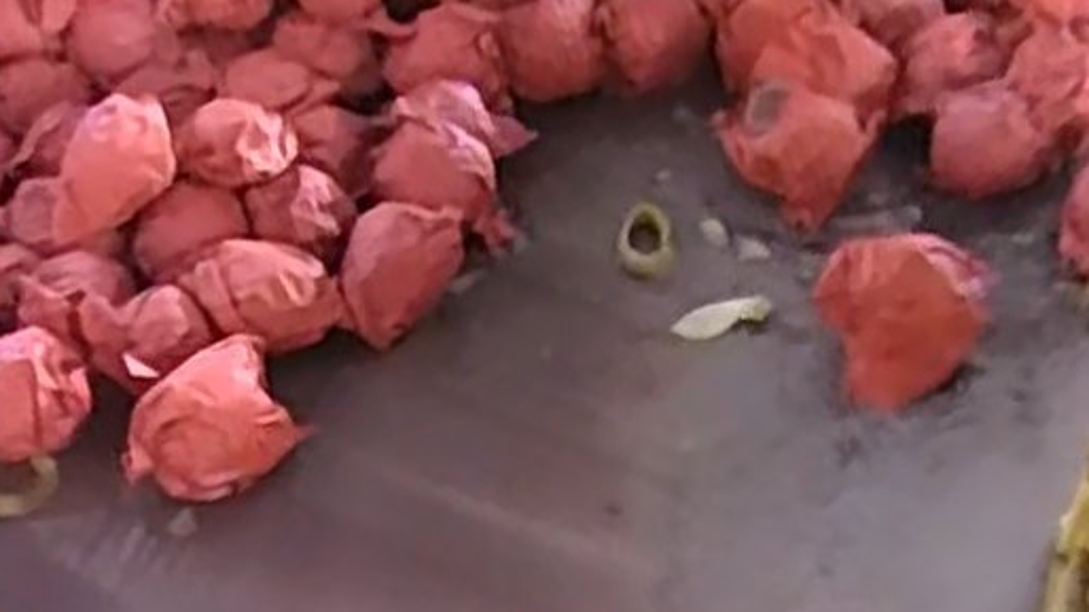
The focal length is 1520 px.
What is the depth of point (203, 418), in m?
1.009
